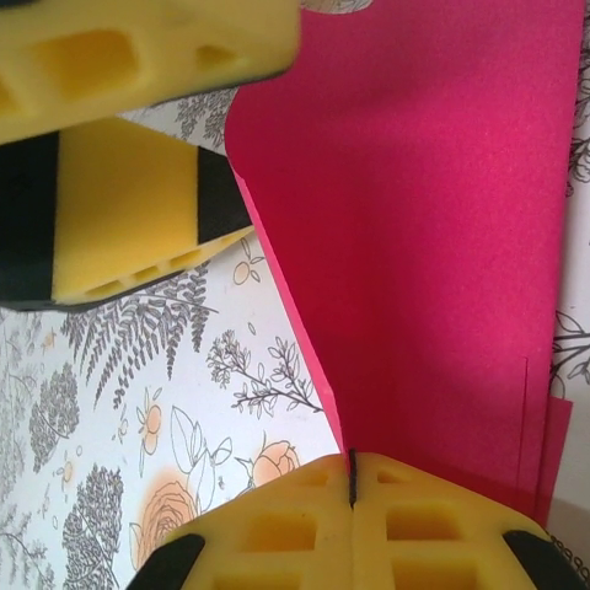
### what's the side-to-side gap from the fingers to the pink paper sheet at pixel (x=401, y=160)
It's 1.2 centimeters right.

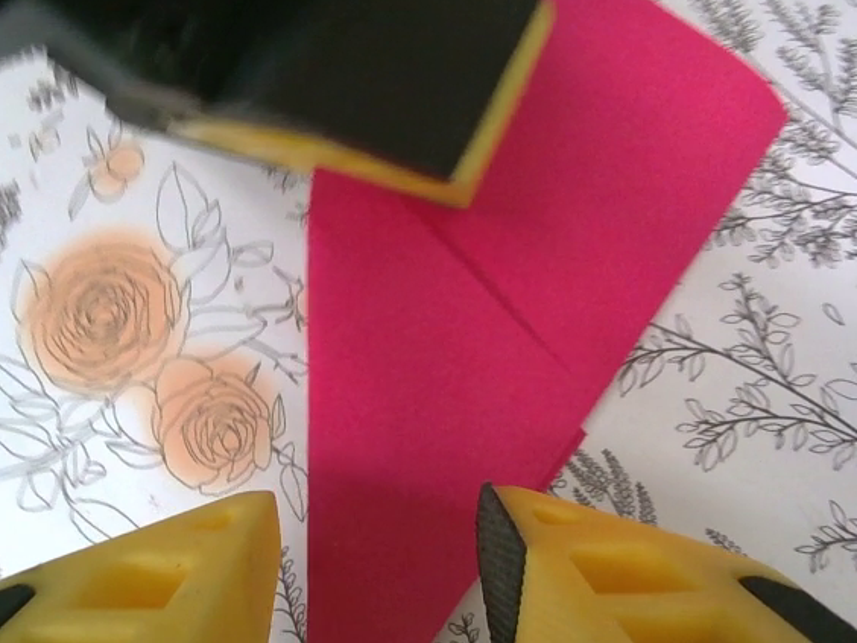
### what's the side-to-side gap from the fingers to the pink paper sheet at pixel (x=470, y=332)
It's 2.1 centimeters right.

